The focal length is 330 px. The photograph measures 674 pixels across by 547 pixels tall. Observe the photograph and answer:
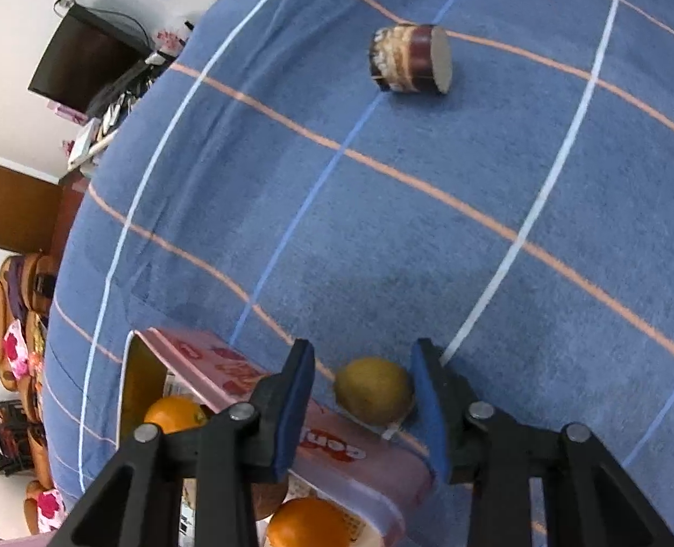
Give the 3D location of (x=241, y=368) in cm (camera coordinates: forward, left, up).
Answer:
(14.7, 4.6, -4.5)

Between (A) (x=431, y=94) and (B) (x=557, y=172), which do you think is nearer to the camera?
(B) (x=557, y=172)

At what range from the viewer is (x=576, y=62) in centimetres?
10.1

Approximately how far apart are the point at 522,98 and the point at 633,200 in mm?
66

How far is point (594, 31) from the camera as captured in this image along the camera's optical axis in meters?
0.095

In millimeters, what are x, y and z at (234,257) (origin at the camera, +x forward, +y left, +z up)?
(172, 55, 8)

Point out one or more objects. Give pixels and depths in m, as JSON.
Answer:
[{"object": "pink box", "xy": [319, 436], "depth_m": 0.112}, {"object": "brown kiwi", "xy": [373, 390], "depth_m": 0.108}, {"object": "blue checked cloth", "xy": [534, 167], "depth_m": 0.109}, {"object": "small jar", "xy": [413, 60], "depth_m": 0.113}]

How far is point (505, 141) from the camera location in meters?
0.116

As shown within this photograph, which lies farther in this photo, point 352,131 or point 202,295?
point 202,295

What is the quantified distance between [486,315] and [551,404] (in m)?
0.044

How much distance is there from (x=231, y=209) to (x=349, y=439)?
5.00 inches

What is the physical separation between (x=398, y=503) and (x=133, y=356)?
0.143 meters

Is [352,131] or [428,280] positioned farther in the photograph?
[352,131]

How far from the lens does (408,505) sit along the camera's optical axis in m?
0.089

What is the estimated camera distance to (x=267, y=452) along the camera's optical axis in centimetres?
6.7

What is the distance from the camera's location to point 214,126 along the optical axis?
0.496 ft

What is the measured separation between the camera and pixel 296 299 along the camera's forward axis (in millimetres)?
153

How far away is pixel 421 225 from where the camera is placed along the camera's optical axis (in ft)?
0.425
